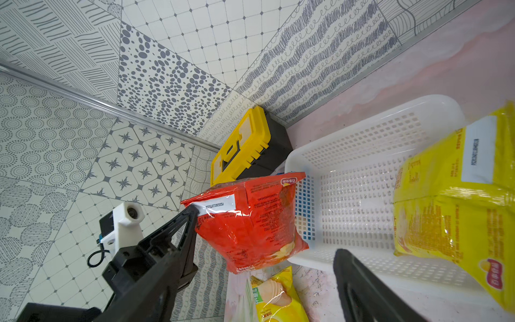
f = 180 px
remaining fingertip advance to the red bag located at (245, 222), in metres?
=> Close to 0.111 m.
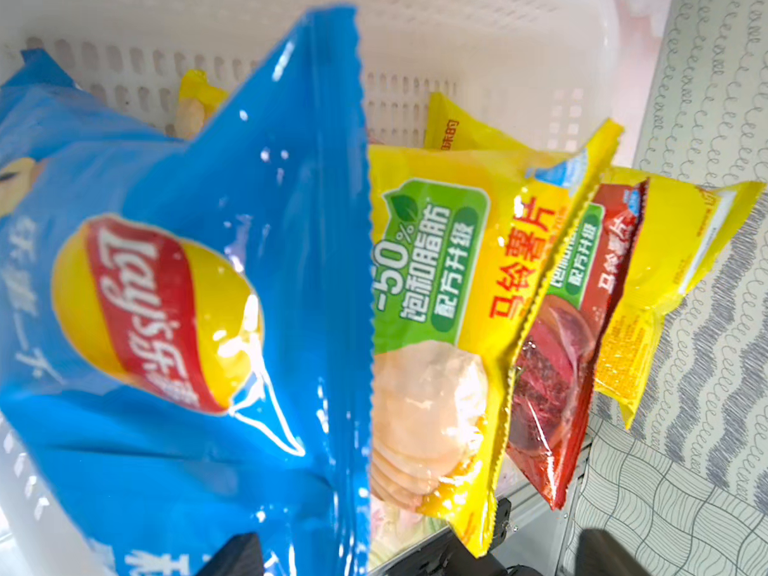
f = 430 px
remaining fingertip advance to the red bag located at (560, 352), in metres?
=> Close to 0.120 m.
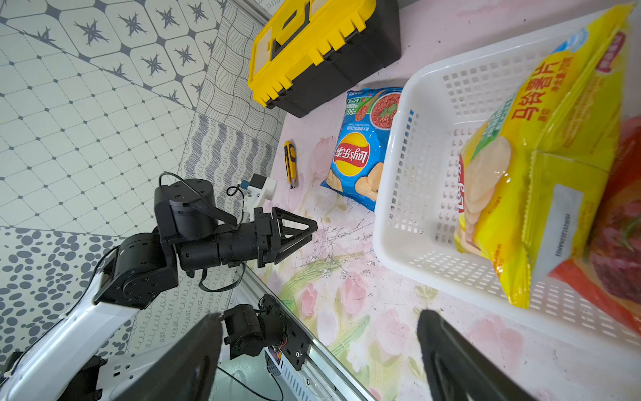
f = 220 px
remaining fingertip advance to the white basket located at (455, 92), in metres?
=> Close to 0.289 m.
